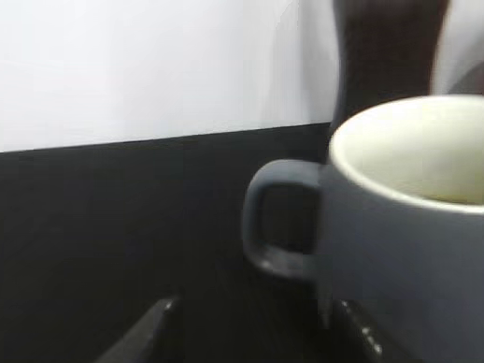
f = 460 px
In the hand cam, gripper up or down to aim squarely at the cup at (428,184)? Answer: up
In the direction the gripper is pointing, how far off is the cup at (428,184)? Answer: about 7.9 cm
Tell me which way, left or right, the TCP should go for the cup at (428,184). Answer: right
